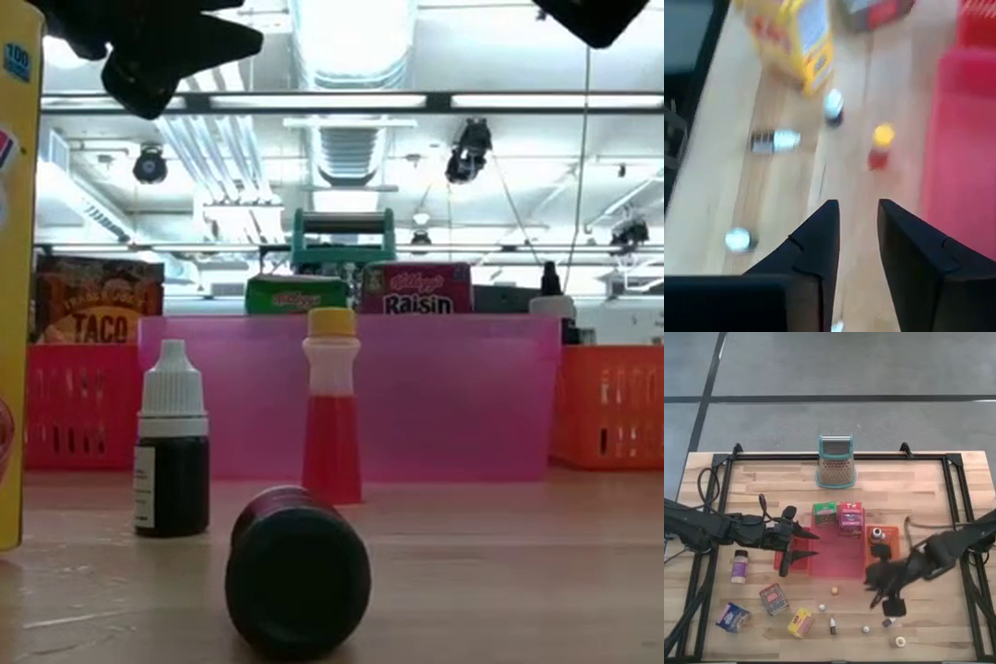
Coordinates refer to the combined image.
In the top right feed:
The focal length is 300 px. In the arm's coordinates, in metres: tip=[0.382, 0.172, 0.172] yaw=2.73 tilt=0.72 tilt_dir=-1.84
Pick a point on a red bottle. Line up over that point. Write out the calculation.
Red bottle: at (881, 146)
Spot straight below the gripper: (873, 251)
Error right in the picture ≈ 0.010 m
Error up in the picture ≈ 0.081 m
Picture right, in the arm's axes = (cos(yaw), sin(yaw)) = (cos(2.73), sin(2.73)) = (-0.916, 0.400)
Picture up, in the arm's axes = (-sin(yaw), cos(yaw)) = (-0.400, -0.916)
Move = error right × picture right + error up × picture up = 0.010 × (-0.916, 0.400) + 0.081 × (-0.400, -0.916) = (-0.042, -0.070) m
Target = tip + move = (0.382, 0.172) + (-0.042, -0.070) = (0.340, 0.102) m
Distance to move = √((-0.042)² + (-0.070)²) = 0.082 m
Lined up before moving (within 0.02 m)? 0.082 ≥ 0.02, so no
